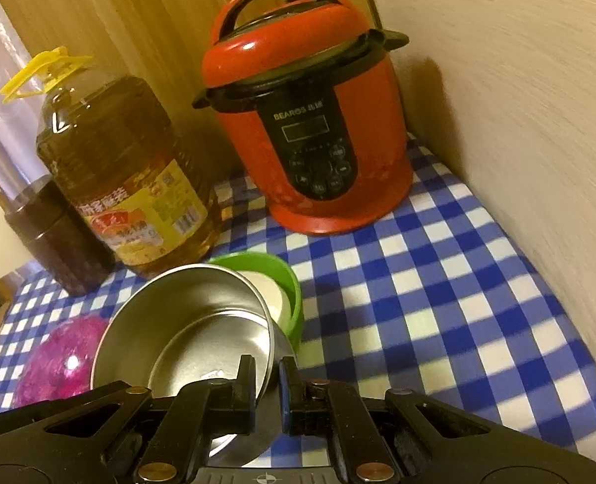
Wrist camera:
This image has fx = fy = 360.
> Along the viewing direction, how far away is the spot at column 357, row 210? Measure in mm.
436 mm
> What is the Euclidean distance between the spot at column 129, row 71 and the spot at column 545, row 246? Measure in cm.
58.1 cm
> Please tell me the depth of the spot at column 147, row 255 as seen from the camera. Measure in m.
0.461 m
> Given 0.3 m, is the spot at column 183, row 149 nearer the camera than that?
no
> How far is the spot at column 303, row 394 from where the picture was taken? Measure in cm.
9.8 cm
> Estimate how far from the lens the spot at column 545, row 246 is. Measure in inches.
11.8 in
